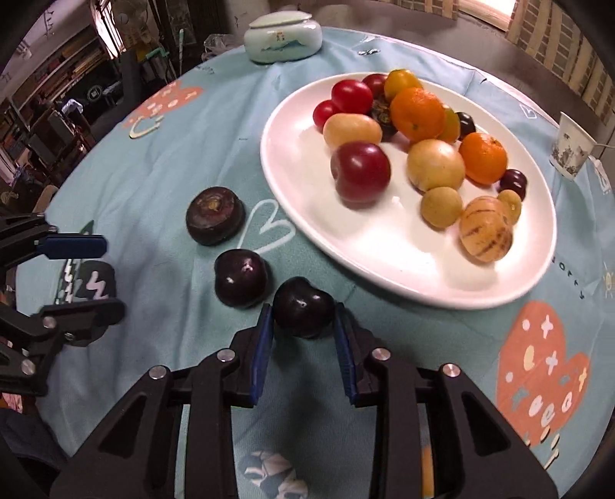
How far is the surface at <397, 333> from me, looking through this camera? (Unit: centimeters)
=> 12 centimetres
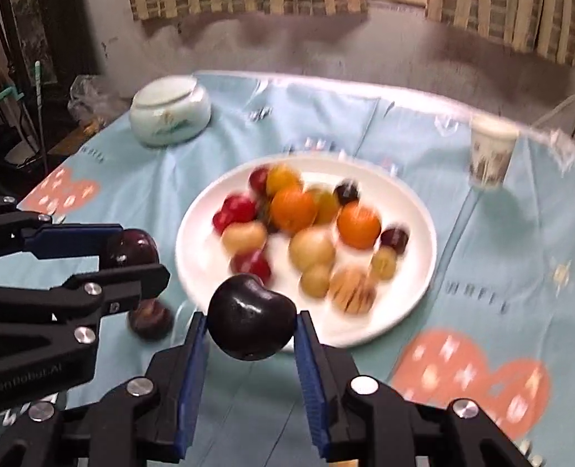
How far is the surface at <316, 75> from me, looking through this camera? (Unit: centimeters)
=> 110 centimetres
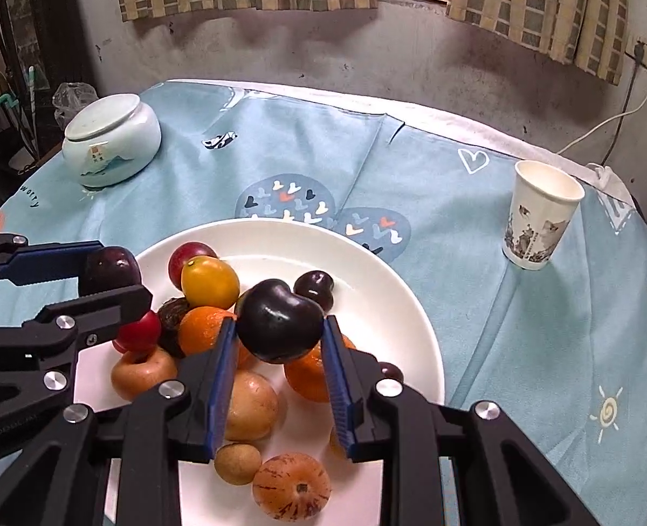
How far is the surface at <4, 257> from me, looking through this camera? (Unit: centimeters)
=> 9 centimetres
